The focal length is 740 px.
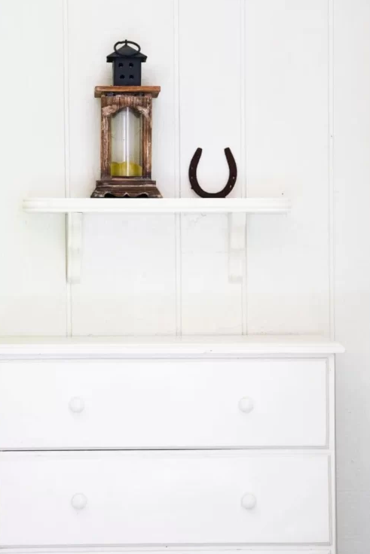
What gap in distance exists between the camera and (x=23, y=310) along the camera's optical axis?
6.89ft

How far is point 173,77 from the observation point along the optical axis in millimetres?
2121

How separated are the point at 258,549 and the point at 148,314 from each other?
0.70m

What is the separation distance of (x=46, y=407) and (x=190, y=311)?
21.0 inches

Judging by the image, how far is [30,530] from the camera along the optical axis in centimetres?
179

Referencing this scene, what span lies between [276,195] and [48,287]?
703 mm

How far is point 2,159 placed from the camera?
6.86 feet

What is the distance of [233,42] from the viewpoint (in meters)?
2.14

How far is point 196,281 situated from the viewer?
2.14 metres

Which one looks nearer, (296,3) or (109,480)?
(109,480)

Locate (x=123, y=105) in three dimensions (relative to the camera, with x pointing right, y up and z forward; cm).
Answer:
(-16, 46, 199)

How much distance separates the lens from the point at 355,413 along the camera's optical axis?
7.11 ft

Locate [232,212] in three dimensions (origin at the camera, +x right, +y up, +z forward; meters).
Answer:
(0.13, 0.18, 2.08)

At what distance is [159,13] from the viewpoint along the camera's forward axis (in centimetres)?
212

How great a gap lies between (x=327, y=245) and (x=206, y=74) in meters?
0.60

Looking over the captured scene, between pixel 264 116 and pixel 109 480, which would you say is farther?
pixel 264 116

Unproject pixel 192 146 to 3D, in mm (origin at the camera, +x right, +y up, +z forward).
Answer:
(21, 372, 2131)

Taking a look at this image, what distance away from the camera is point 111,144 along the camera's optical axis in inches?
79.7

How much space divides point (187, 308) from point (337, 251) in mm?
466

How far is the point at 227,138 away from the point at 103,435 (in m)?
0.91
